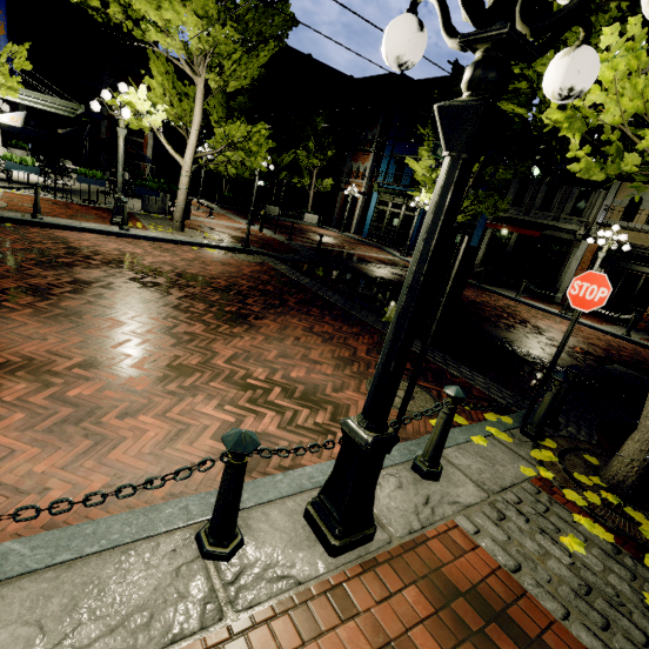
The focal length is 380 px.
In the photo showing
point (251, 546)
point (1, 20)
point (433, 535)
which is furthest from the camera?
point (1, 20)

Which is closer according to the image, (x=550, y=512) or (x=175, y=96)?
(x=550, y=512)

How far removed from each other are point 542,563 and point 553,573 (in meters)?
0.08

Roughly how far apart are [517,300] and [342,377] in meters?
14.4

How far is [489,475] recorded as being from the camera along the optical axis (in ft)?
11.9

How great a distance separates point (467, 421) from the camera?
16.1 feet

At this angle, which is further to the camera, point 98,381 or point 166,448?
point 98,381

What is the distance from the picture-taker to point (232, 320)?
20.9 feet

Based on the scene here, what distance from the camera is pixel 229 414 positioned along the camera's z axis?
12.4 feet

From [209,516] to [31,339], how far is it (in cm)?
340

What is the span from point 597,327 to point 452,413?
47.6ft

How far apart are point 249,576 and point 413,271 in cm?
195

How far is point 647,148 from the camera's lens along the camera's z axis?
3.55 meters

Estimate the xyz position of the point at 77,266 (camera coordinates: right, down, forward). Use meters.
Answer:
(-4.76, -1.10, 7.14)

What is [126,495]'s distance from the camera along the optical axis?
1.73 m

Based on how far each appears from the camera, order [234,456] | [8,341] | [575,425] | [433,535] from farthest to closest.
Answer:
1. [575,425]
2. [8,341]
3. [433,535]
4. [234,456]

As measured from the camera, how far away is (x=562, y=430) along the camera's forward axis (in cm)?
501

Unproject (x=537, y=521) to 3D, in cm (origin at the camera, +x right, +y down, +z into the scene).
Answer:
(181, 168, 317)

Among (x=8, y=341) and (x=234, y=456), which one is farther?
(x=8, y=341)

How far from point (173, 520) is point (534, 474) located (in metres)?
3.46

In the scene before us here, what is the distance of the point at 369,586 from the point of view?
2.25m

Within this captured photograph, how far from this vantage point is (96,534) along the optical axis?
2.09m

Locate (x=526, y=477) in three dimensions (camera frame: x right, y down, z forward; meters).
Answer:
(2.01, 1.54, 3.75)
